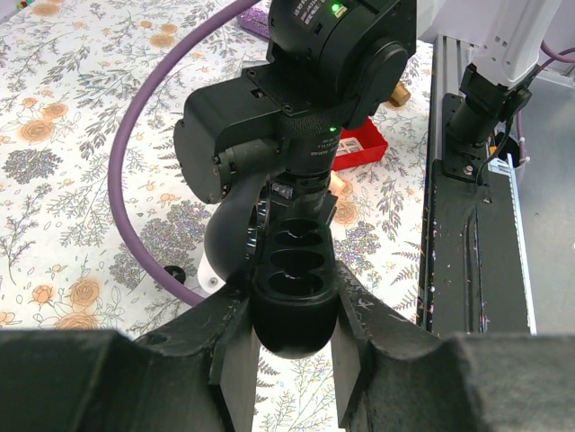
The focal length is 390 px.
In the depth comparison of point column 155, row 253 and point column 344, row 294, the closer one is point column 344, row 294.
Looking through the camera, point column 177, row 201 is about 0.479 m away.
Measured in 3D, the distance from point column 267, row 276 to point column 177, row 201 is 0.393 m.
Point column 334, row 80 has a depth from the camera of 0.218 m.
The distance from the camera to point column 408, row 276 is 0.460 m.
distance from point column 155, row 253 to point column 344, row 294 is roughly 0.371 m
From the camera, point column 396, row 233 is more distant than point column 267, row 276 by 0.387 m.
The 3D distance between point column 334, row 80 and point column 396, row 233 comes to 0.317 m.
